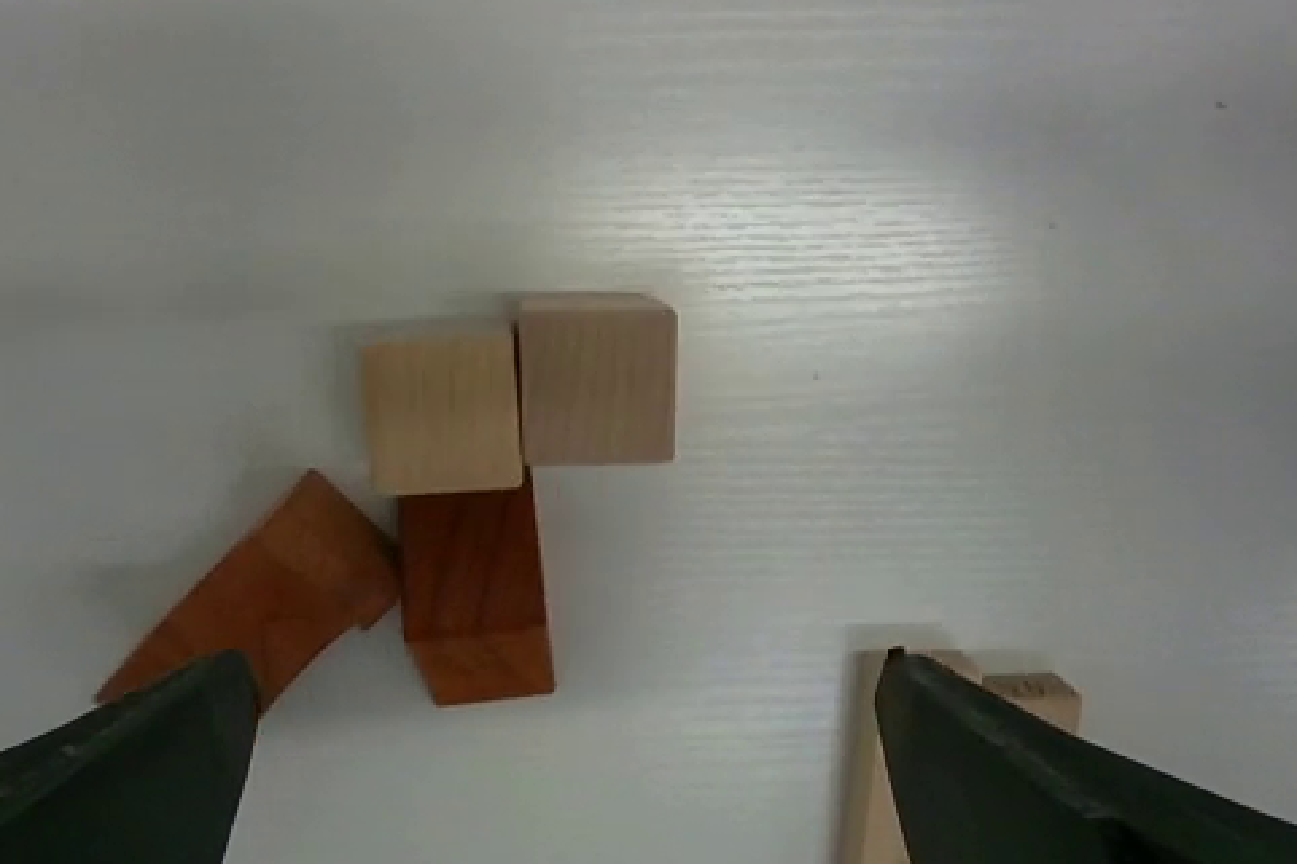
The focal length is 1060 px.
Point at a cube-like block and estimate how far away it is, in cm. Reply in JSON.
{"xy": [593, 351], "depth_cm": 20.1}
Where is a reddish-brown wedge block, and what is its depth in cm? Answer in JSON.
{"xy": [308, 580], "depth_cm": 21.4}
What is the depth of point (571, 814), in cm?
26.2
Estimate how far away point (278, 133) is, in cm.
21.0
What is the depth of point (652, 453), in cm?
20.8
